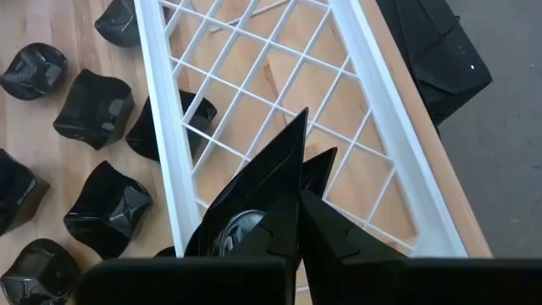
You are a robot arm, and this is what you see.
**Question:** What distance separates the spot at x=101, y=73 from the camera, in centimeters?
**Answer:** 38.0 cm

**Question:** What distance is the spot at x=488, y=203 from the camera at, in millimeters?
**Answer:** 961 mm

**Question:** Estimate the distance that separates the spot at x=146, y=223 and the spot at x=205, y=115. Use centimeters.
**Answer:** 14.7 cm

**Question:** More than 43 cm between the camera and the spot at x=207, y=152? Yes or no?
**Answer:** No

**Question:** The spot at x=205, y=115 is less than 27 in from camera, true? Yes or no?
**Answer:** Yes

